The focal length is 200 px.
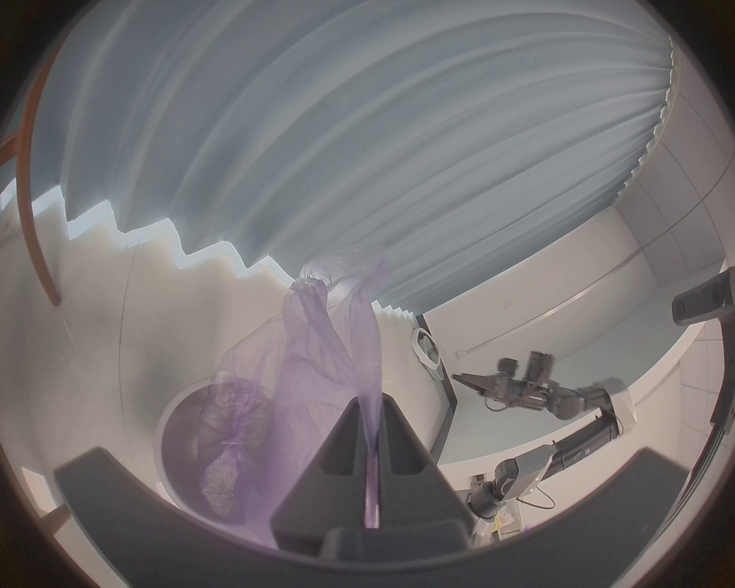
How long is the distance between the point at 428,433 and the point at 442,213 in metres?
1.33

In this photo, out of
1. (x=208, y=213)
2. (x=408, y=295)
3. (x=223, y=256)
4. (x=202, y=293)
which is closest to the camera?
(x=208, y=213)

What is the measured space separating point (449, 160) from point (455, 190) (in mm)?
156

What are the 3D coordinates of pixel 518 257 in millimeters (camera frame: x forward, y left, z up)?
(1469, -1339, 335)

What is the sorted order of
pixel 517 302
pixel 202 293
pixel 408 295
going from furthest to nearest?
pixel 517 302 → pixel 408 295 → pixel 202 293

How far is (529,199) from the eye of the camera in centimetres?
75.2

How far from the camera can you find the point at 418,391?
4.434 ft

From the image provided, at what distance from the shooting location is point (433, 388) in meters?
1.59

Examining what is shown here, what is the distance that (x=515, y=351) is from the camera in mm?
1624

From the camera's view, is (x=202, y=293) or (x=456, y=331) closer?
(x=202, y=293)

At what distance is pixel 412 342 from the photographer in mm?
1683

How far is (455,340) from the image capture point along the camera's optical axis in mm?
1895

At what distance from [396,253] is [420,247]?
0.403ft

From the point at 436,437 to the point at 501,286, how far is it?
1480mm

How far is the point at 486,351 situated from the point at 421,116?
6.583 ft

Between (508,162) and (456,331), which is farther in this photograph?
(456,331)

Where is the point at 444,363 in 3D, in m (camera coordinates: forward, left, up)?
(1.917, -0.804, -0.708)

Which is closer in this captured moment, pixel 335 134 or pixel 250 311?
pixel 335 134

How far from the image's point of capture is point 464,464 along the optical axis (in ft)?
2.63

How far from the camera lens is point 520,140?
16.97 inches

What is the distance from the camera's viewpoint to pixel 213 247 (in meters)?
0.53

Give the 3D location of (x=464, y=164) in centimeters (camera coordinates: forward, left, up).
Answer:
(49.0, -29.0, 39.4)

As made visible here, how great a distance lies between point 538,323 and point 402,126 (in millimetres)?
2074
